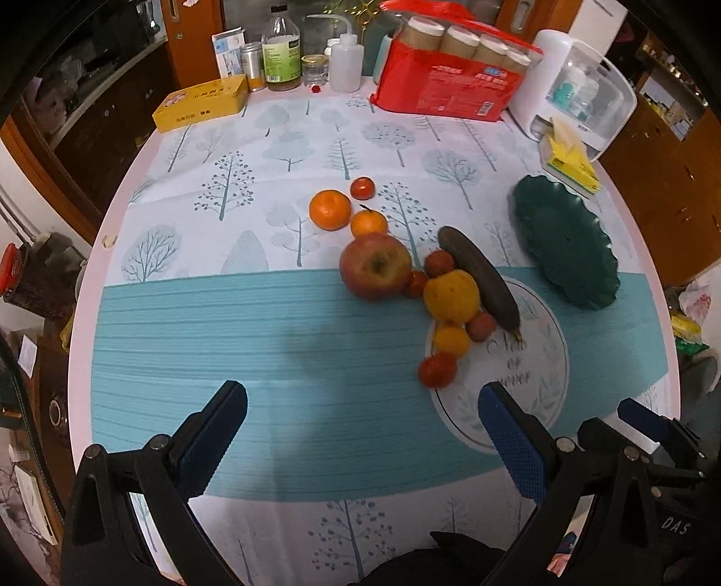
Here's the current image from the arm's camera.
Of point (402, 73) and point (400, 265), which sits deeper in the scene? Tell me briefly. Probably point (402, 73).
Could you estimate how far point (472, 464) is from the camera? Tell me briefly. Estimated at 0.231 m.
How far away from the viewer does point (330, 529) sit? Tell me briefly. About 0.198 m.
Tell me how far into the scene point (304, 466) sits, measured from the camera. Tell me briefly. About 0.220 m from the camera.
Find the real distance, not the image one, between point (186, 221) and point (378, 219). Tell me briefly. It comes to 0.244 m.
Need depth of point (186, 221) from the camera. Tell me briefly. I'd estimate 0.296 m.
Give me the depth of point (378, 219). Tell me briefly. About 0.280 m from the camera.
